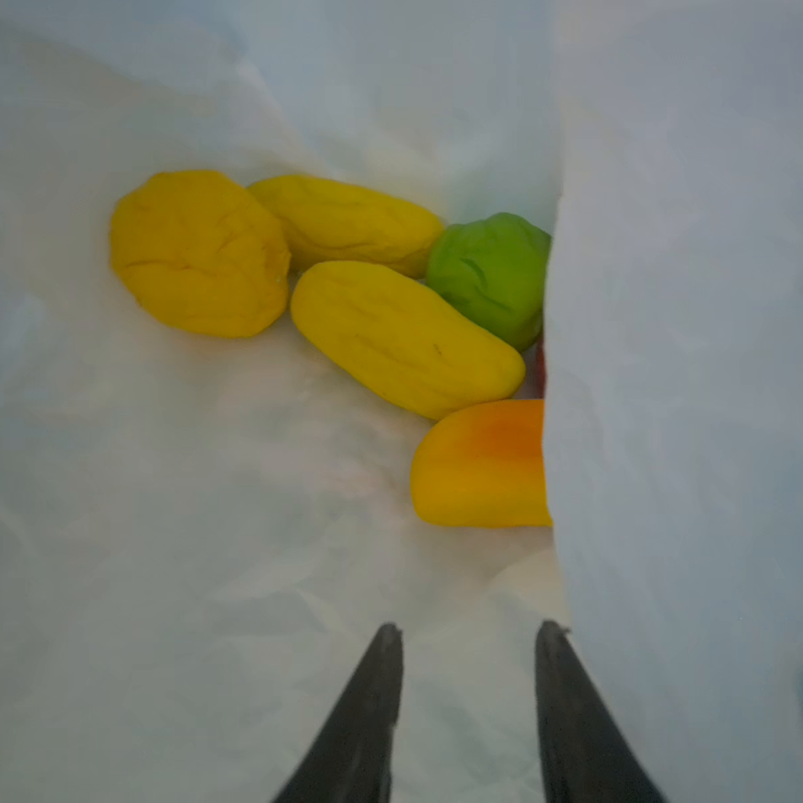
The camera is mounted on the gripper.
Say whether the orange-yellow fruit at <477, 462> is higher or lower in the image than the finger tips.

Higher.

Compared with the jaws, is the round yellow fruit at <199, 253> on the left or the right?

Left.

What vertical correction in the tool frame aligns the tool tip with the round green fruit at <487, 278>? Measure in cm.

3.1 cm up.

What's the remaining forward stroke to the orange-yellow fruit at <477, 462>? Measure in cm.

10.3 cm.

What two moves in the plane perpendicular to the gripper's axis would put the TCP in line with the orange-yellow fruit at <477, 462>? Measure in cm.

0.7 cm to the right and 3.0 cm down.

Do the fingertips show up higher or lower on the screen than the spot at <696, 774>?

Higher.

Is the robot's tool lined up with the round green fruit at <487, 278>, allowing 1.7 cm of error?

No.

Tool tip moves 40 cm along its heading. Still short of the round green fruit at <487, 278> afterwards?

No.

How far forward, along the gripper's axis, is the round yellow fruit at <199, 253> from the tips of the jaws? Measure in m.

0.140 m.

